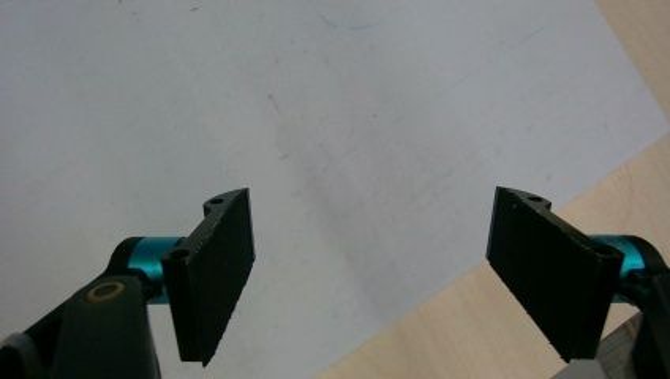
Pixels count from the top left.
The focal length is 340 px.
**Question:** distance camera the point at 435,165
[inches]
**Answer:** 10.1 in

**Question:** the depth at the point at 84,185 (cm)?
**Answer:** 23.5 cm

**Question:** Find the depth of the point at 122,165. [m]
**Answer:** 0.238 m

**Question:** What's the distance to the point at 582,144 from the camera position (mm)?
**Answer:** 270 mm

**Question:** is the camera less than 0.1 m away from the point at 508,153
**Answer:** no

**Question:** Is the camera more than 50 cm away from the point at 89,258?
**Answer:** no

